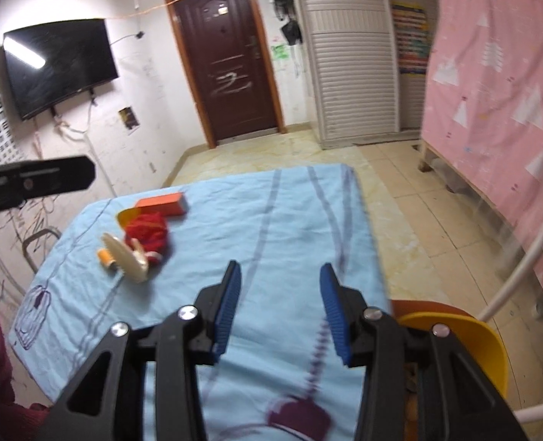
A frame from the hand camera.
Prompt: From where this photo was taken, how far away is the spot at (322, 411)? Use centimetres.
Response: 11.3 cm

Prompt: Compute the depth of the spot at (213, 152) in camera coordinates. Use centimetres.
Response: 247.7 cm

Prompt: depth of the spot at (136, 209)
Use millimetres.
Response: 306 mm

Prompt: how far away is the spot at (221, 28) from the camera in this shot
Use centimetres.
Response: 175.5 cm

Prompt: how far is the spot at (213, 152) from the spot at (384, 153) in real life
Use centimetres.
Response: 175.8 cm

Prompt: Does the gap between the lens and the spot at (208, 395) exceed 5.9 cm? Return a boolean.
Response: true

